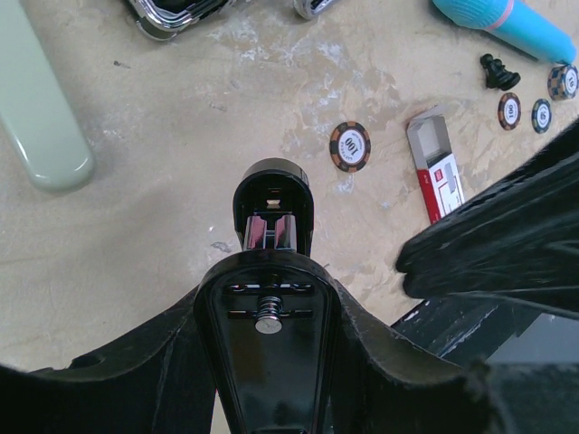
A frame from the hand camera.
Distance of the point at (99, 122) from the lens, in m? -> Roughly 0.218 m.
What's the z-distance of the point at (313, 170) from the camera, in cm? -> The point at (313, 170) sits about 29.4 cm away.
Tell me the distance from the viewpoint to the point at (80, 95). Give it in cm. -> 21.2 cm or so.
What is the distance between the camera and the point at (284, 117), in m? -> Its depth is about 0.277 m.
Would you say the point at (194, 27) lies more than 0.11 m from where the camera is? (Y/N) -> Y.
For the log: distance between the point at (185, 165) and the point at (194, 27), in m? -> Just about 0.085 m.
